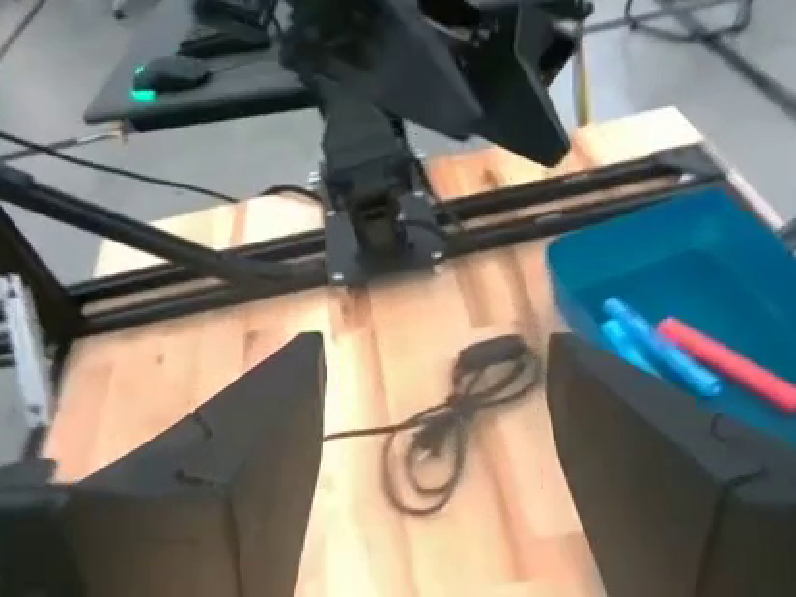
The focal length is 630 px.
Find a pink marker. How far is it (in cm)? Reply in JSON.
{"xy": [769, 387], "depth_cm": 50.1}
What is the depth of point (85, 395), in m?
0.64
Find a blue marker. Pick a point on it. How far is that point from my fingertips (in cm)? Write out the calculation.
Where the fingertips would meet: at (439, 359), depth ~ 10.9 cm
Blue marker: at (688, 371), depth ~ 51.9 cm
Forward = object depth - fingertip depth = 51.9 - 10.9 = 41.0 cm
Right of the fingertips ~ 24.8 cm
Down from the fingertips ~ 8.1 cm
Distance = sqrt(forward**2 + right**2 + down**2) = sqrt(41.0**2 + 24.8**2 + 8.1**2) = 48.6 cm
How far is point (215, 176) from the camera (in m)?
2.45
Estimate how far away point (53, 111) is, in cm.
308.7
